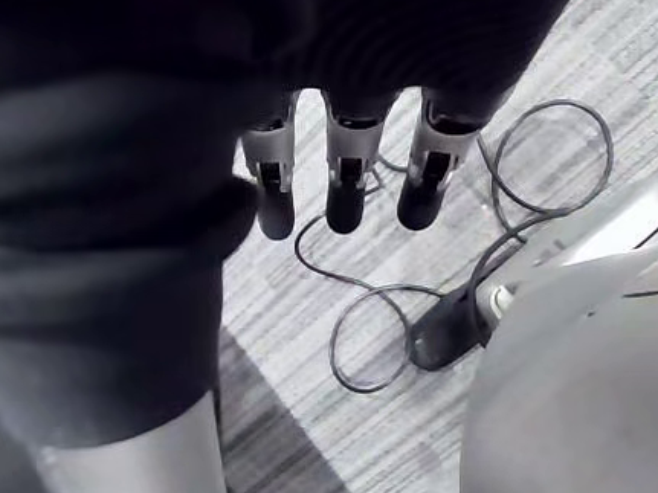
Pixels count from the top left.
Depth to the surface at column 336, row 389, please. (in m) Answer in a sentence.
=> The surface at column 336, row 389 appears at a camera distance of 0.56 m.
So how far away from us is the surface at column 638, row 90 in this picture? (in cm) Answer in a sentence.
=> The camera sees the surface at column 638, row 90 at a depth of 51 cm.
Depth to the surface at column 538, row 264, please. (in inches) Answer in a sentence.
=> The camera is separated from the surface at column 538, row 264 by 20 in.
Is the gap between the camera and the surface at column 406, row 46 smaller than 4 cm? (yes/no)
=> No
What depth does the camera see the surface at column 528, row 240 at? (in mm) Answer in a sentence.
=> In camera coordinates, the surface at column 528, row 240 has a depth of 518 mm.
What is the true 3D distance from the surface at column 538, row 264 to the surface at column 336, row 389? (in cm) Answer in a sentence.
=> As the crow flies, the surface at column 538, row 264 to the surface at column 336, row 389 is 27 cm.
